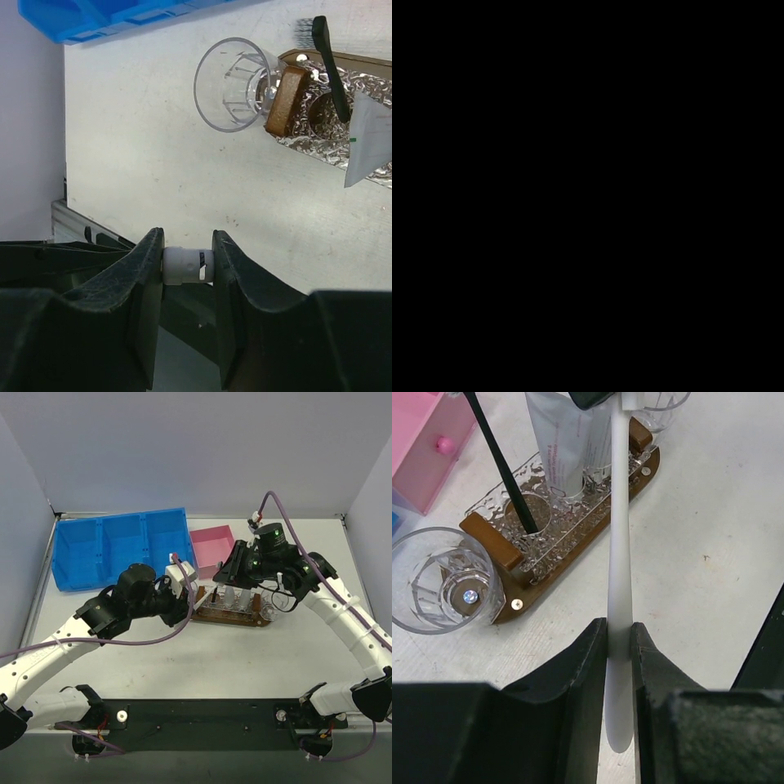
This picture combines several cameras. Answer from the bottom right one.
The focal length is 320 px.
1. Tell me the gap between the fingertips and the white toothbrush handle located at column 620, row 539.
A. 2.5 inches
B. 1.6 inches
B.
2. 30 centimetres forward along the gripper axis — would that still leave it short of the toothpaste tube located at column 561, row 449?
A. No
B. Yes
A.
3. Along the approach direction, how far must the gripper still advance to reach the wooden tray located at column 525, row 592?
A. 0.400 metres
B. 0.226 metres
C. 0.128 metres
C.
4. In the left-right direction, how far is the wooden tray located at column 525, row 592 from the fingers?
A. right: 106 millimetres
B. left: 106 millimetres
B.
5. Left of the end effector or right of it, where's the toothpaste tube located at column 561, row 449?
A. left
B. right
A.
